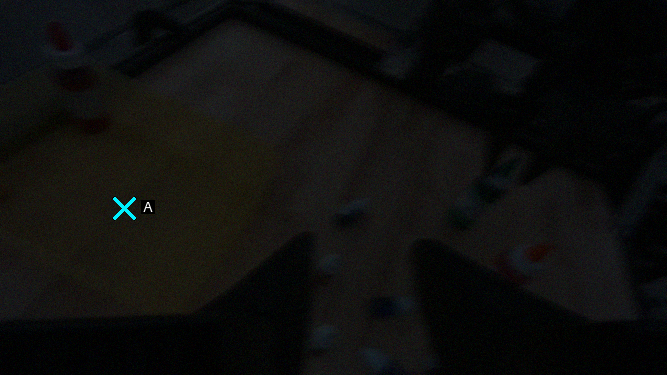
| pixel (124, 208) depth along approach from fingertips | 21.2 cm |
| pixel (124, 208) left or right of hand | left |
